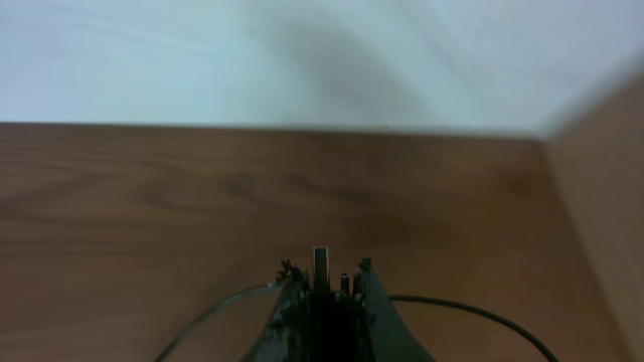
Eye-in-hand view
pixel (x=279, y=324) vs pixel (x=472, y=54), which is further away pixel (x=472, y=54)
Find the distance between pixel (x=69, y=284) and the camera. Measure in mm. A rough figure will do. 314 mm
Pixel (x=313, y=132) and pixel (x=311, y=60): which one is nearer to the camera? pixel (x=311, y=60)
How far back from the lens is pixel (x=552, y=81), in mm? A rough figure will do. 409 mm
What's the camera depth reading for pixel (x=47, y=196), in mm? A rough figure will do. 343 mm
